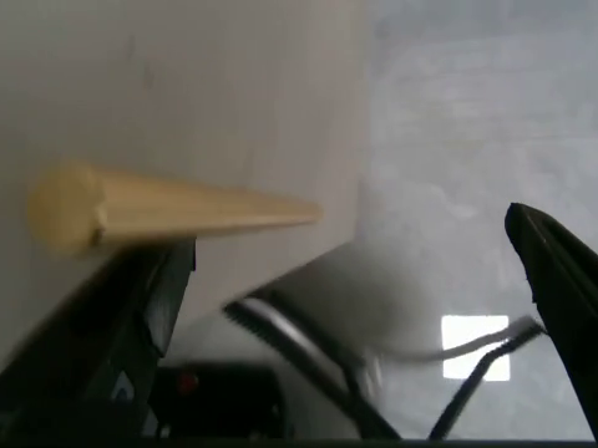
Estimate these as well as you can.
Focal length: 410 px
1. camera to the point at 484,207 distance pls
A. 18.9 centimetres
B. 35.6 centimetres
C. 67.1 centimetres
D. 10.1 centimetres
C. 67.1 centimetres
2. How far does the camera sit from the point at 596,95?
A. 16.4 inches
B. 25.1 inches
B. 25.1 inches
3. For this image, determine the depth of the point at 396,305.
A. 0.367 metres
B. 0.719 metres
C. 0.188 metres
B. 0.719 metres
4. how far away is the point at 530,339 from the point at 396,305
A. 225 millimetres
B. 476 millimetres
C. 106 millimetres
A. 225 millimetres
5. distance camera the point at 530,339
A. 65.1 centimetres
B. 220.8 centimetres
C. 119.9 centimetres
A. 65.1 centimetres
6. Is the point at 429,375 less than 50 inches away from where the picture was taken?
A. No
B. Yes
B. Yes
